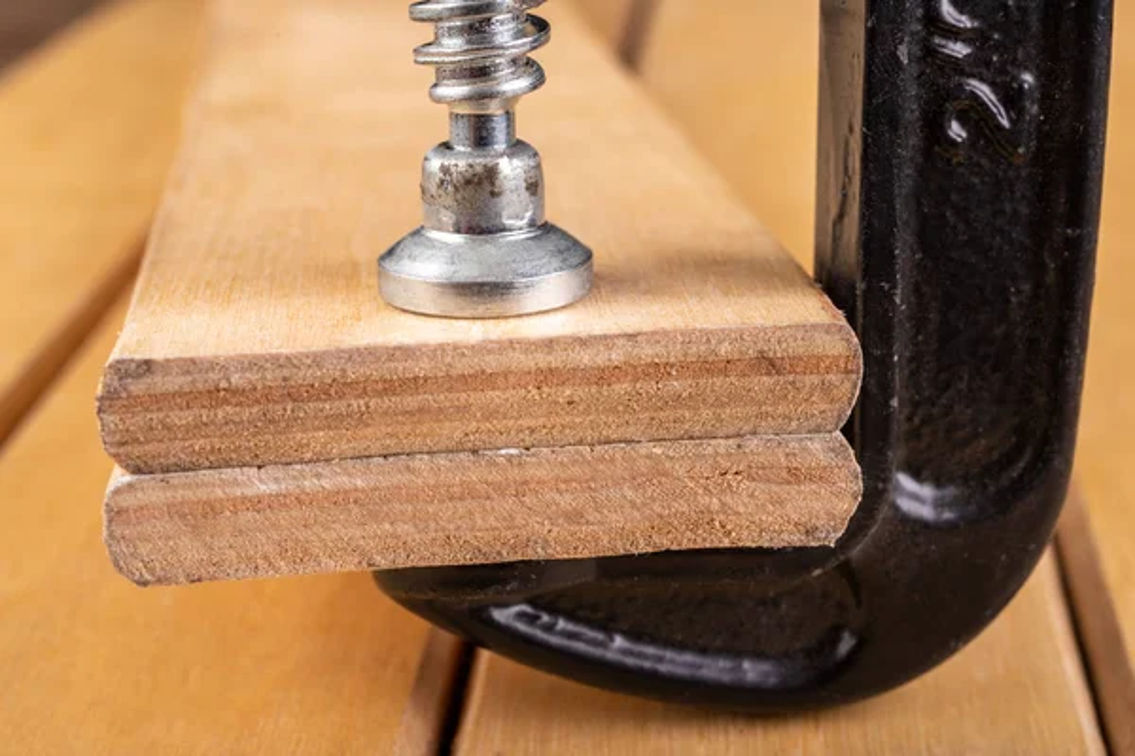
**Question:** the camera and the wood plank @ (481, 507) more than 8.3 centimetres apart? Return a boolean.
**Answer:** true

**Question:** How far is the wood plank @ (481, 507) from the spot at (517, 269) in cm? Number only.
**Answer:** 1.7

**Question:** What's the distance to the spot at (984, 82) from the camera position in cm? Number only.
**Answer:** 17.6

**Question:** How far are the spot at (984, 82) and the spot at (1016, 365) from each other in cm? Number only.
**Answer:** 2.2

